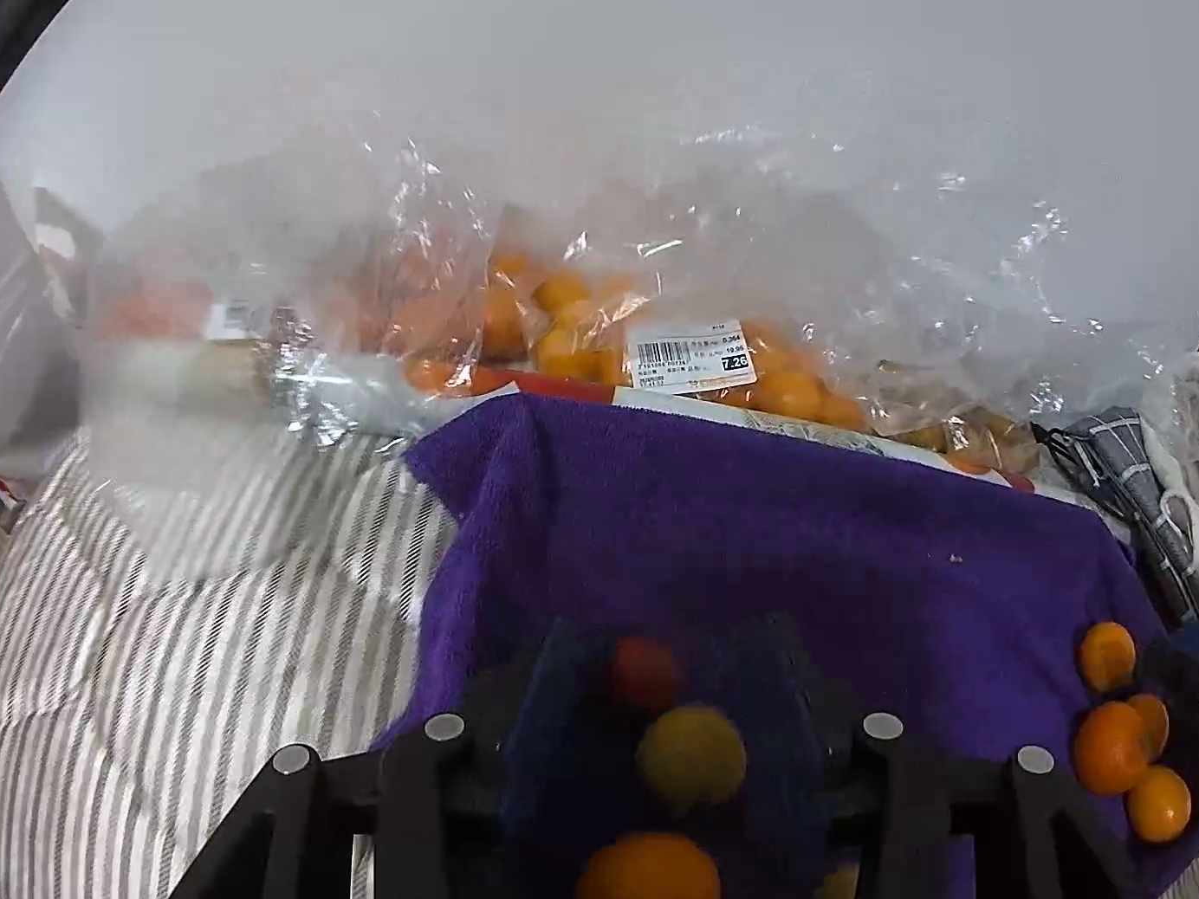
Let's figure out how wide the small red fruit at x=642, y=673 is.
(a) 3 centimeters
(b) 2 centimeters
(b)
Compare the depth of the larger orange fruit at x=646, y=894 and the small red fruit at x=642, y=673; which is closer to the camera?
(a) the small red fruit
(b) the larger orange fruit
(b)
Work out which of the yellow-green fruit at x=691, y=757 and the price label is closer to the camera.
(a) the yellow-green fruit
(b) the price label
(a)
